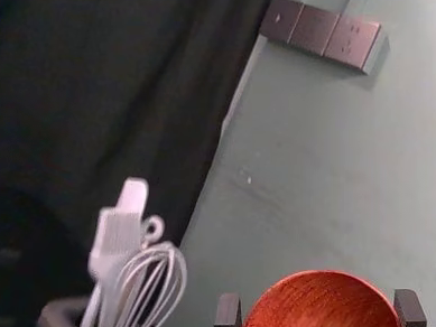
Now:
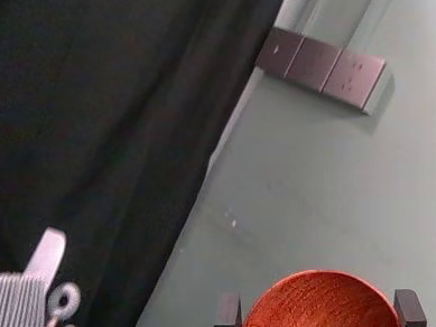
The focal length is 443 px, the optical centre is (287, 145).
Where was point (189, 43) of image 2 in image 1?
[197, 16]
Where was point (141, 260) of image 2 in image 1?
[167, 219]
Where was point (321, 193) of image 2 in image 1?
[327, 147]
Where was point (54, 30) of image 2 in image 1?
[75, 13]
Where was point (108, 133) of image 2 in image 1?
[129, 105]
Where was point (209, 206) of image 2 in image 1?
[224, 167]
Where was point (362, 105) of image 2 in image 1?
[361, 66]
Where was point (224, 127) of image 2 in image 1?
[234, 93]
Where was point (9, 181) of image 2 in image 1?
[45, 154]
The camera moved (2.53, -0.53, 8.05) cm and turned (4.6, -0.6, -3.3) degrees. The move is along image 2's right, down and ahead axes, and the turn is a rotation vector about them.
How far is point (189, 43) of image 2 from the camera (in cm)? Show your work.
In image 1: (197, 16)
Lens distortion: small
Without the rotation = (197, 16) rotated by (-4.6, 0.6, 3.3) degrees = (210, 49)
Parallax in x = 210 - 189 = 21 px
Pixels from centre = 210 - 287 = -77 px
Depth = (focal length * move right - pixels from centre * move ahead) / parallax = (443 * 2.53 - (-77) * 8.05) / 21 = (1120.79 - (-619.85)) / 21 = 1740.64 / 21 = 82.9 cm
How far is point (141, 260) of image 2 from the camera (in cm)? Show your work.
In image 1: (167, 219)
Lens distortion: small
Without the rotation = (167, 219) rotated by (-4.6, 0.6, 3.3) degrees = (165, 249)
Parallax in x = 165 - 141 = 24 px
Pixels from centre = 165 - 287 = -122 px
Depth = (focal length * move right - pixels from centre * move ahead) / parallax = (443 * 2.53 - (-122) * 8.05) / 24 = (1120.79 - (-982.1)) / 24 = 2102.89 / 24 = 87.6 cm
